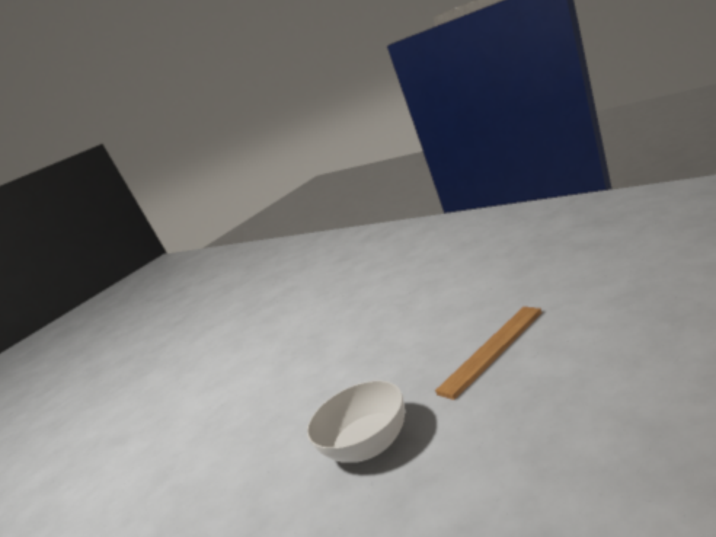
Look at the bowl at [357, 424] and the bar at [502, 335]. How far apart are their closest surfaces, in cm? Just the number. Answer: 4.9
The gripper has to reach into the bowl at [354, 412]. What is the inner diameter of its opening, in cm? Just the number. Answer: 11.4
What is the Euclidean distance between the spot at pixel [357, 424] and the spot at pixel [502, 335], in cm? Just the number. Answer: 22.2
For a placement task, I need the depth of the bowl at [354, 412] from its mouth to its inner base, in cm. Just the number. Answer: 3.7
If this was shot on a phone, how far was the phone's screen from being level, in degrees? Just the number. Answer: 71
